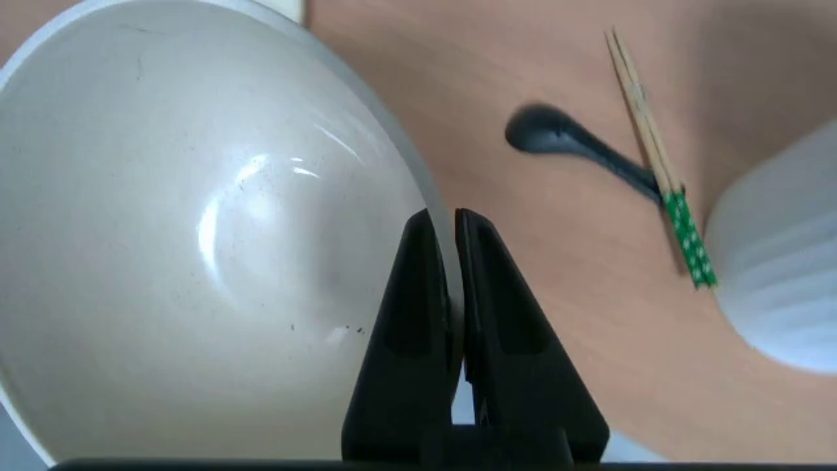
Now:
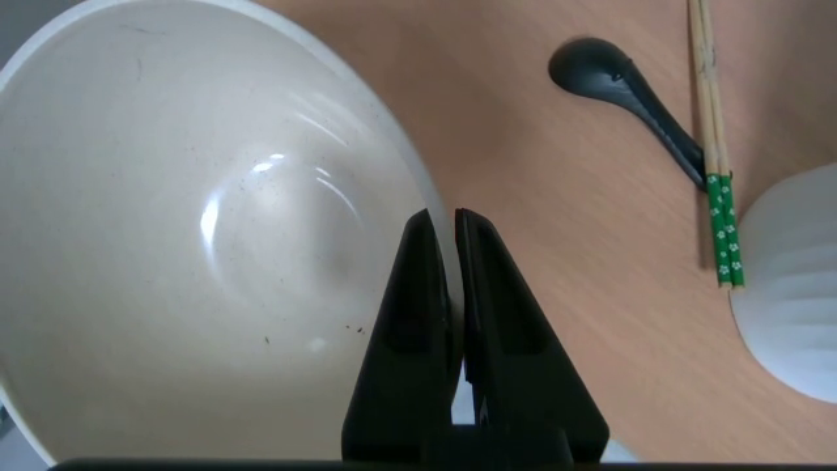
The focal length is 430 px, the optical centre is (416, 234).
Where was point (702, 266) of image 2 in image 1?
[680, 273]
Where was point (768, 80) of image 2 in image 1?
[697, 101]
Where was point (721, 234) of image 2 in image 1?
[686, 243]
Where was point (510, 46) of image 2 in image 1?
[470, 124]
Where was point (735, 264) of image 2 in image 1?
[706, 266]
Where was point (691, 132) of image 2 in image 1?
[641, 160]
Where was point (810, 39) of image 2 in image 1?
[723, 60]
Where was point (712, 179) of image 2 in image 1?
[667, 197]
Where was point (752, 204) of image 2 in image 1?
[713, 209]
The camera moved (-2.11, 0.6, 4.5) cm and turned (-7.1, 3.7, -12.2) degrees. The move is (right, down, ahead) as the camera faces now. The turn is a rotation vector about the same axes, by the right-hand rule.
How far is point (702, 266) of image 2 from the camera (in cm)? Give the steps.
Match in image 1: (680, 273)
Lens distortion: small
With the camera's turn undone = (680, 273) rotated by (7.1, -3.7, 12.2) degrees = (633, 269)
Disparity in x = 633 - 702 = -69 px
Pixels from centre = 633 - 416 = 217 px
Depth = (focal length · move right - pixels from centre · move ahead) / disparity = (430 · (-2.11) - 217 · 4.5) / (-69) = (-907.3 - 976.5) / (-69) = -1883.8 / (-69) = 27.3 cm
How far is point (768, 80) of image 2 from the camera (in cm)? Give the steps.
Match in image 1: (697, 101)
Lens distortion: small
With the camera's turn undone = (697, 101) rotated by (7.1, -3.7, 12.2) degrees = (695, 108)
Disparity in x = 695 - 768 = -73 px
Pixels from centre = 695 - 416 = 279 px
Depth = (focal length · move right - pixels from centre · move ahead) / disparity = (430 · (-2.11) - 279 · 4.5) / (-73) = (-907.3 - 1255.5) / (-73) = -2162.8 / (-73) = 29.6 cm
